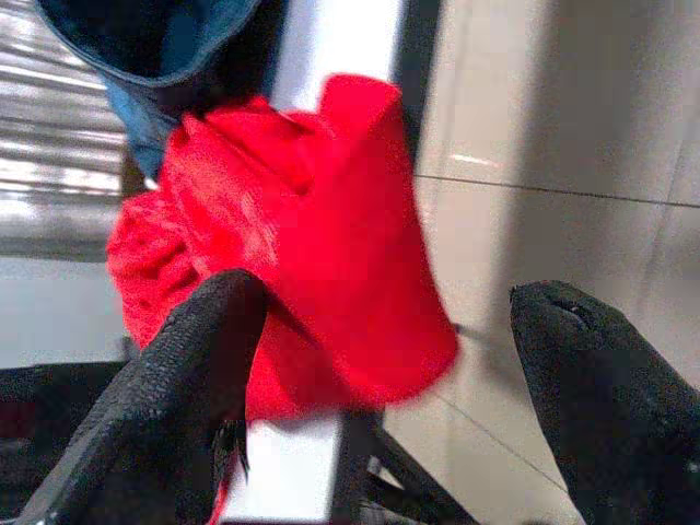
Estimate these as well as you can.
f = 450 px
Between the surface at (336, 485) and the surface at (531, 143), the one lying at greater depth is the surface at (531, 143).
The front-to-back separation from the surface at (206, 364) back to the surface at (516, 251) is 88 cm.
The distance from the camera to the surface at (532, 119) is 93 cm.
